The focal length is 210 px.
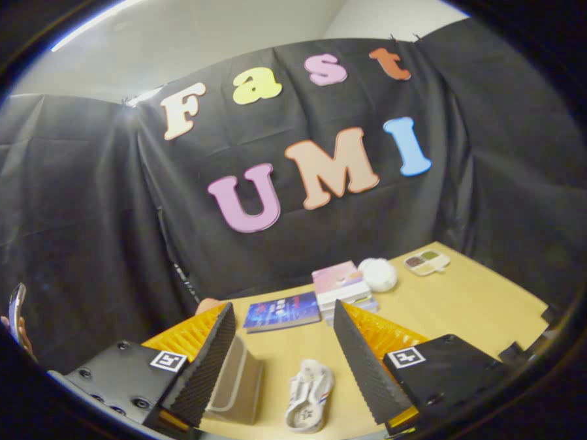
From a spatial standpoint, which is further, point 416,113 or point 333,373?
point 416,113

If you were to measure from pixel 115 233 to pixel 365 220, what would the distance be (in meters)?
1.111

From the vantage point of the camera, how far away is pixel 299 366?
0.426 meters

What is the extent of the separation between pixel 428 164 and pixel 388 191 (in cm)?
29.2

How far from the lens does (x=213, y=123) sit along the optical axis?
88.1 centimetres

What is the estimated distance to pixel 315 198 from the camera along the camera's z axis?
36.56 inches

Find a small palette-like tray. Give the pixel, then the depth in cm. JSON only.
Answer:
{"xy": [426, 262], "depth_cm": 73.6}

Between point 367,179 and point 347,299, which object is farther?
point 367,179

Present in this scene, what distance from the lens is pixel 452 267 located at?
25.27 inches

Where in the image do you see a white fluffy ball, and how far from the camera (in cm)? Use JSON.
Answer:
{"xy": [379, 273], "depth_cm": 64.8}

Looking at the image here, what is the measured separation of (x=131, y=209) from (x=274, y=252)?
0.739 metres

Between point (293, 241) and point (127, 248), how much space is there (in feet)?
2.513

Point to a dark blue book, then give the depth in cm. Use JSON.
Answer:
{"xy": [282, 311], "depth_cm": 67.7}

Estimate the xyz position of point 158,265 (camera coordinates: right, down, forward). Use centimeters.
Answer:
(-65.1, 25.0, 86.6)

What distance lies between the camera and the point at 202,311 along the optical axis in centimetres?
67.7

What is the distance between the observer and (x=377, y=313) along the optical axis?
566 millimetres

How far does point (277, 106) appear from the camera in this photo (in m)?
0.862

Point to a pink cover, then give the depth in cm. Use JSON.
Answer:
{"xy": [341, 280], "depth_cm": 69.5}

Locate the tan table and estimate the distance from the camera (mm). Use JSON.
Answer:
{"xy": [454, 305], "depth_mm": 450}

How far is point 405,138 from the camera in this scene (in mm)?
871

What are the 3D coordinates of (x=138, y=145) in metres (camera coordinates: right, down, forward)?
(-0.843, -0.473, 0.873)

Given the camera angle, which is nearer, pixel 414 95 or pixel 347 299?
pixel 347 299

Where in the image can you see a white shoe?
(309, 395)
